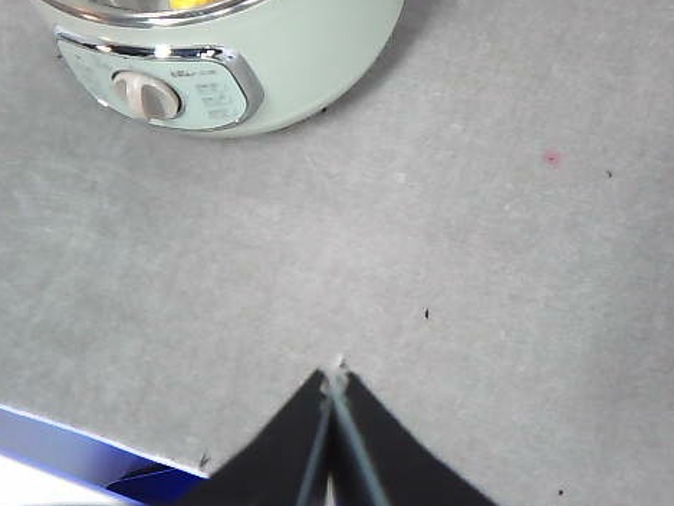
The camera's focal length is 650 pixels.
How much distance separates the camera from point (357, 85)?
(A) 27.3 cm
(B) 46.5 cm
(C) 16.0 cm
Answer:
(B) 46.5 cm
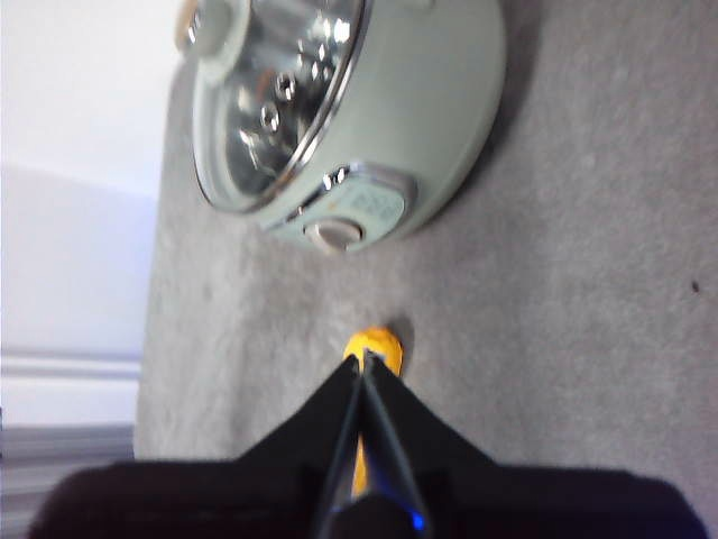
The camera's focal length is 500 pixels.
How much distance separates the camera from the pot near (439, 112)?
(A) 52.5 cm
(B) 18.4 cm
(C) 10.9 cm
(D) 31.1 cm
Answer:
(D) 31.1 cm
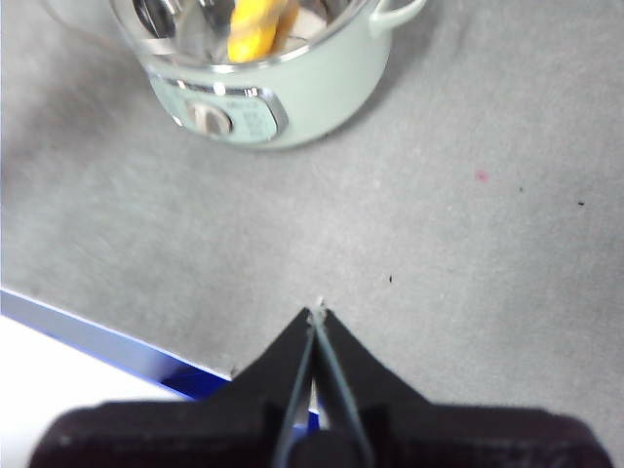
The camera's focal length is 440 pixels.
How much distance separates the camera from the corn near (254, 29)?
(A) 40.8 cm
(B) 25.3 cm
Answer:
(A) 40.8 cm
